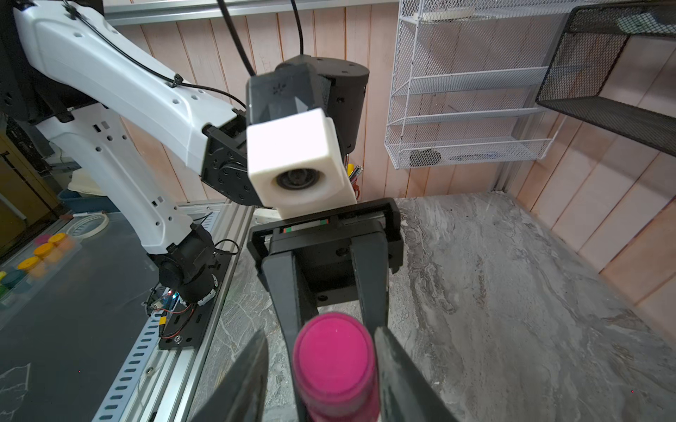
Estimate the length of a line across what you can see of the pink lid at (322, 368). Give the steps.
Real size ≈ 3.0 cm
Endpoints: (292, 370), (376, 365)
Size in the image = sqrt((376 - 292)^2 + (370 - 365)^2) = 84 px
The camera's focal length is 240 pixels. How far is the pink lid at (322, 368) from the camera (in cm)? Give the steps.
Distance from the camera = focal length * real size / size in the image = 240 * 3.0 / 84 = 8.6 cm
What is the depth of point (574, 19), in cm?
36.9
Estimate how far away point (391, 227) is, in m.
0.156
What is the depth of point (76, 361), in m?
0.392
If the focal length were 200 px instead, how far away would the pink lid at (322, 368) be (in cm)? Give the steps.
Distance from the camera = focal length * real size / size in the image = 200 * 3.0 / 84 = 7.1 cm
